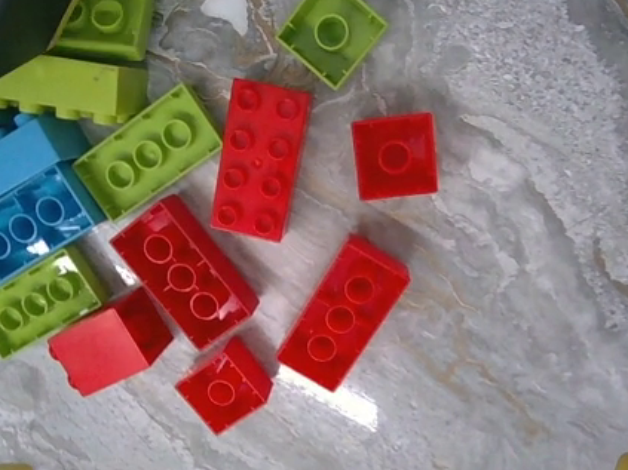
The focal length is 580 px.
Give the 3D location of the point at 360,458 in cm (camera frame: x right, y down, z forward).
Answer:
(2.3, 11.4, 28.9)

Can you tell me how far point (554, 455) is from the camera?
0.28 meters

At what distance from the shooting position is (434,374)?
0.903 feet

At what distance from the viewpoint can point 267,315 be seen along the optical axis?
278 millimetres

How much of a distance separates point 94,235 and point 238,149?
0.09m

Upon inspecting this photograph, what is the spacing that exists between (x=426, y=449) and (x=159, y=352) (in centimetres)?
14.0

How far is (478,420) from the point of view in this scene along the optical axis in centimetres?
27.8

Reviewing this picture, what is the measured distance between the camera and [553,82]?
0.24 m

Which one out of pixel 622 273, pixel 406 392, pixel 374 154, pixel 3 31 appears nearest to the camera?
pixel 3 31

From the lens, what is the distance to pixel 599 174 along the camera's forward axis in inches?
9.75

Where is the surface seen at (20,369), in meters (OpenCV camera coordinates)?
(-0.154, 0.071, 0.299)

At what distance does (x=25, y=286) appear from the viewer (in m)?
0.28

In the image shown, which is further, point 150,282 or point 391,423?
point 391,423

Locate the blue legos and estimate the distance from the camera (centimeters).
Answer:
[21, 214], 25.6 centimeters

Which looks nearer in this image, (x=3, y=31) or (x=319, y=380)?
(x=3, y=31)

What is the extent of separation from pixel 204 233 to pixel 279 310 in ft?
0.17

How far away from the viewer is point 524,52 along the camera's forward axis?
9.47 inches

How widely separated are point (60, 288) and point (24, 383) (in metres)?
0.07
